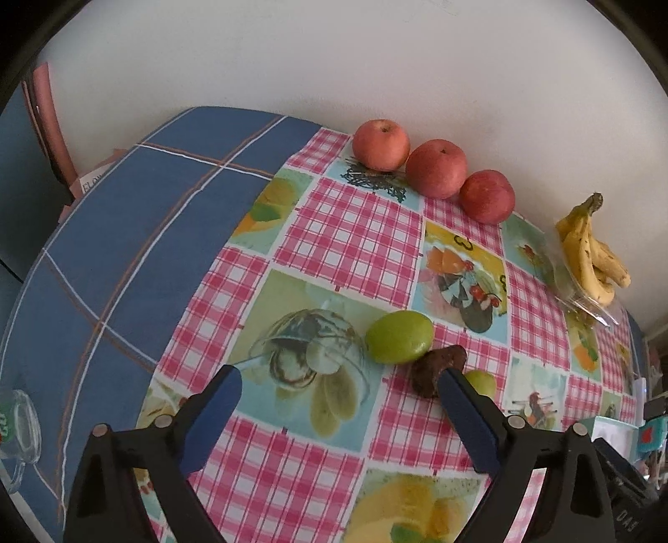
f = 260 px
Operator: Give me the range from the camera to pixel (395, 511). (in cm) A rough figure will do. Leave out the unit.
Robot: 14
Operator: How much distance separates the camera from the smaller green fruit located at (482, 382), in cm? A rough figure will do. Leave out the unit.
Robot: 16
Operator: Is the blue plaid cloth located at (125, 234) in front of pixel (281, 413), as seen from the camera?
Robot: Nope
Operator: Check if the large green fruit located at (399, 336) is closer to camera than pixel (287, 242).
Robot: Yep
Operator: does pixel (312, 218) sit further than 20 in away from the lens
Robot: Nope
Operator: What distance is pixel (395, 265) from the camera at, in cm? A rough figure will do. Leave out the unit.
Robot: 23
